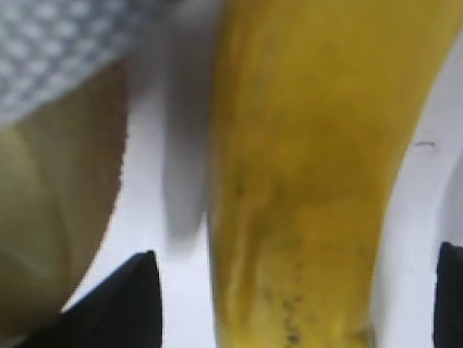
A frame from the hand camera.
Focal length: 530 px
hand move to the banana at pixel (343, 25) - Right: 0.006 m, up: 0.061 m, back: 0.024 m.
